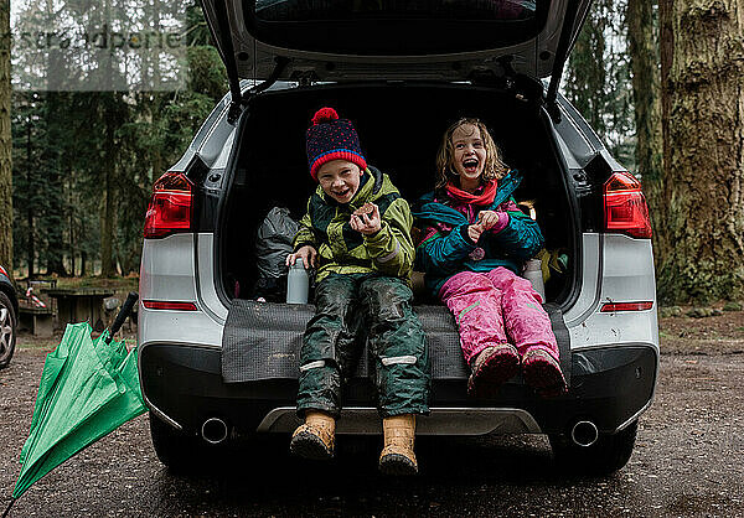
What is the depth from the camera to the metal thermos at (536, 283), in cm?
359.8
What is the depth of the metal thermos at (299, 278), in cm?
355.5
